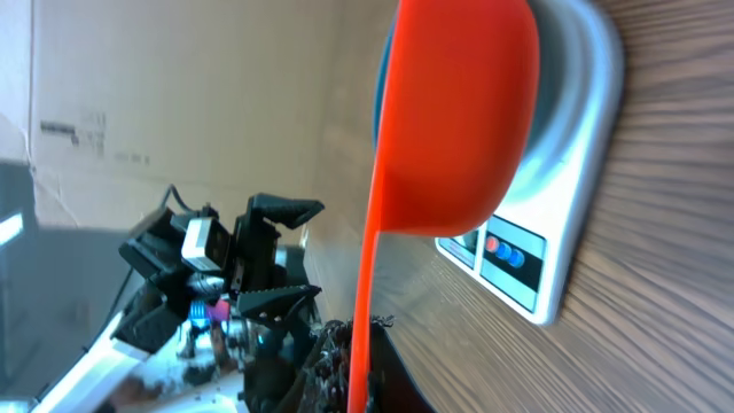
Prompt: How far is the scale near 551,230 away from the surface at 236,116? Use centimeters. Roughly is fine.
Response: 87 cm

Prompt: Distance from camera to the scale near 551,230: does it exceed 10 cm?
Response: yes

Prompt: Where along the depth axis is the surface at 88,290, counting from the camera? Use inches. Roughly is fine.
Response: 117 in

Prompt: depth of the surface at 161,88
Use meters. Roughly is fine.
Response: 0.87 m

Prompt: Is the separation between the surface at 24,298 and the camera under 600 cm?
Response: yes

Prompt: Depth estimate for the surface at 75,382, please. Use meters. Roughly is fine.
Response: 0.46 m

